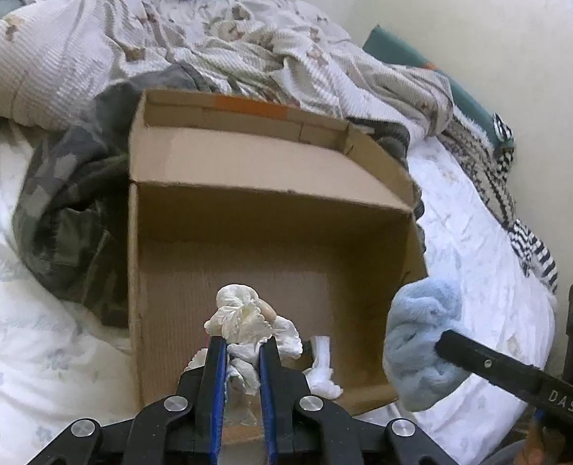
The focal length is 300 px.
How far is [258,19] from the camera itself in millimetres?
796

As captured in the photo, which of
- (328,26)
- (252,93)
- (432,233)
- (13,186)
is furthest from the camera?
(328,26)

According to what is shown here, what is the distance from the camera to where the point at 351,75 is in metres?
0.829

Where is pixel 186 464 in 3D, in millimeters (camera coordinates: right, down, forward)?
(-23, 57, 56)

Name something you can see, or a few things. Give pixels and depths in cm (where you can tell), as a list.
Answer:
- white sock-like cloth (321, 368): 28.6 cm
- dark grey blanket (73, 221): 23.8 cm
- crumpled white soft toy (245, 319): 12.3 cm
- fluffy light-blue plush (422, 339): 18.1 cm
- open cardboard box (275, 221): 29.3 cm
- pale patterned quilt (147, 44)

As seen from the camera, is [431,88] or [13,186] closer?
[13,186]

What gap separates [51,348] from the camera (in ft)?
0.662

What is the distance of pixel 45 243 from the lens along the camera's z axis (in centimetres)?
22.5

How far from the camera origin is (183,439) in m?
0.059

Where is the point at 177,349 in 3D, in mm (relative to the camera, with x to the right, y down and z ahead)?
(-100, 108, 254)

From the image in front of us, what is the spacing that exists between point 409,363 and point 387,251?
185 millimetres

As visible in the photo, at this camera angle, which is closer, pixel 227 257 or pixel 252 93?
pixel 227 257

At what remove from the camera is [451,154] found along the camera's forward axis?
964mm

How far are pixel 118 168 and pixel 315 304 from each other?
0.265 meters

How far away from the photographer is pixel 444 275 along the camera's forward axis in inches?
19.67

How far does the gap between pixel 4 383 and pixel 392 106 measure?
1.029 meters

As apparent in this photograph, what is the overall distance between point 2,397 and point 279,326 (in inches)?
10.48

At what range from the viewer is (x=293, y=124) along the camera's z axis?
407 mm
